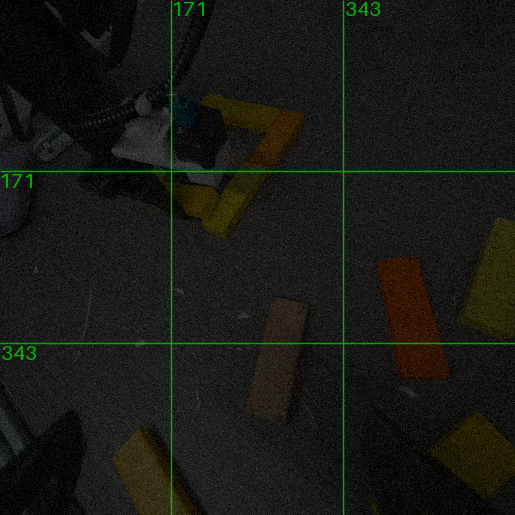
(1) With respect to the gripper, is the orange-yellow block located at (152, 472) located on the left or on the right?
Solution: Left
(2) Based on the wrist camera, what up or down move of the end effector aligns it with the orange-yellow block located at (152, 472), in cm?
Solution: Down by 14.7 cm
